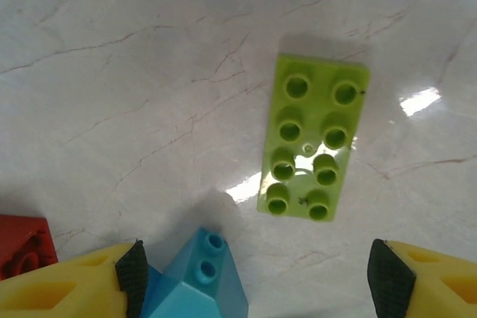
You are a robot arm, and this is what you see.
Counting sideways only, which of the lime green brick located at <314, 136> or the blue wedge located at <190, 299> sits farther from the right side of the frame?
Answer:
The blue wedge
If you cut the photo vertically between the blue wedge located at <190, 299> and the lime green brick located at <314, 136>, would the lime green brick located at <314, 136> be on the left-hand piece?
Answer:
No
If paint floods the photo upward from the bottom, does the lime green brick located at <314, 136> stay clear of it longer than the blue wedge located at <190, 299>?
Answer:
Yes
